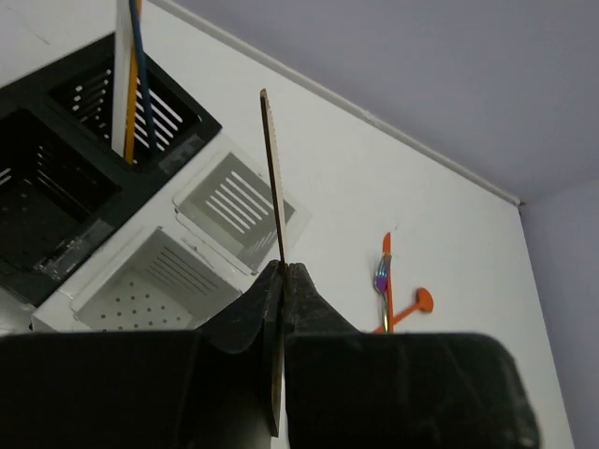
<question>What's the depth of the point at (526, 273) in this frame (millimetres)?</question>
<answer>~815 mm</answer>
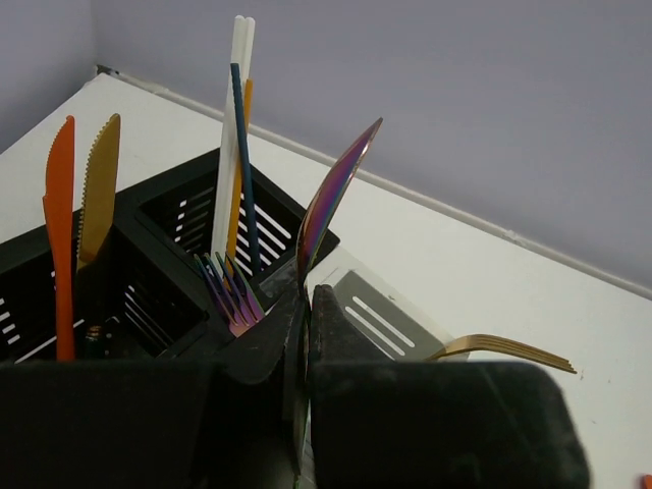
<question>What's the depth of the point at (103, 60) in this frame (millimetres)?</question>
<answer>~502 mm</answer>
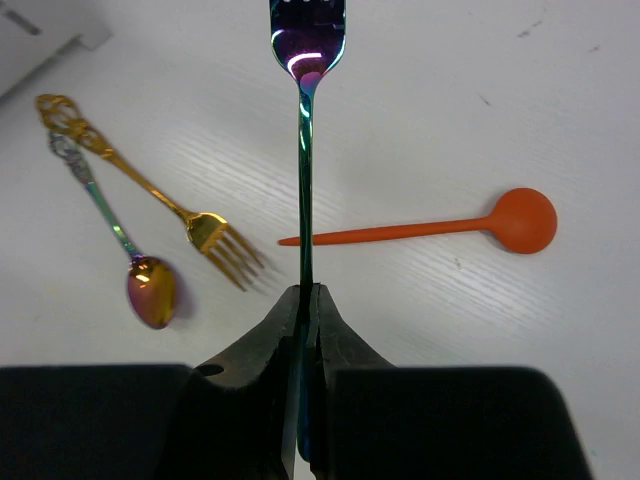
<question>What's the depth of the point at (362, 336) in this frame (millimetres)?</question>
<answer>~250 mm</answer>
